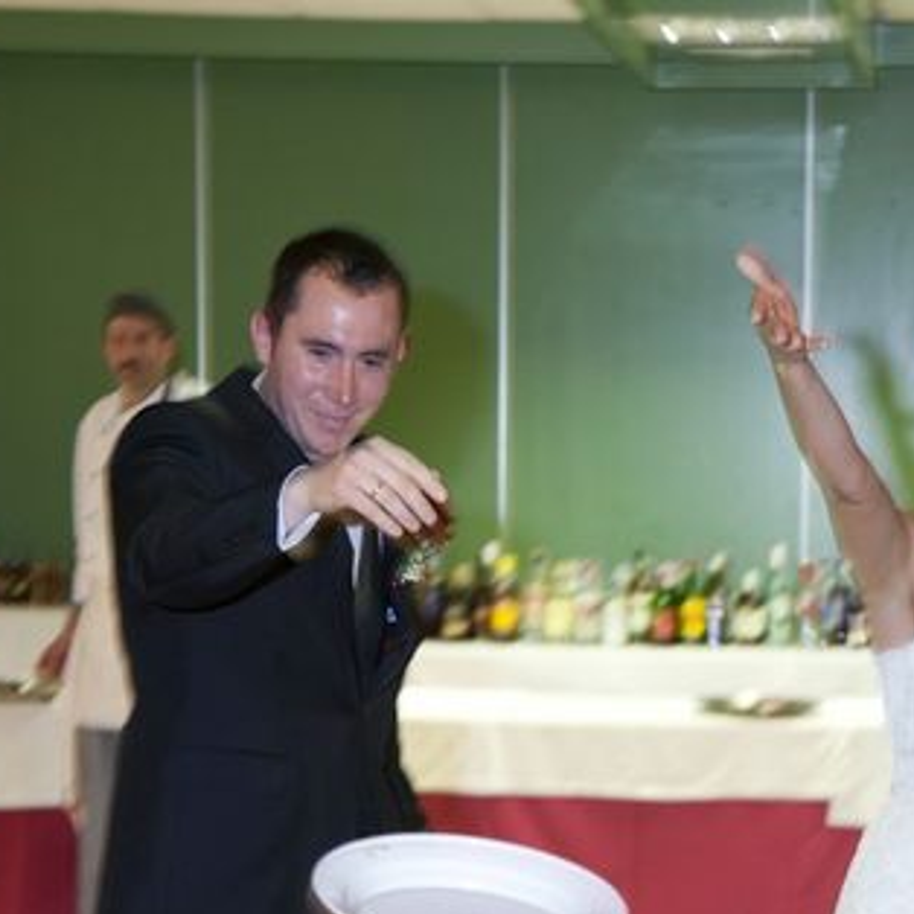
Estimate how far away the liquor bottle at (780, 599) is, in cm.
666.4
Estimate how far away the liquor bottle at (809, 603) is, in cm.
657.8
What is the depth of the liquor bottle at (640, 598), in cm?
658.2
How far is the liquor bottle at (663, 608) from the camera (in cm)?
658.2
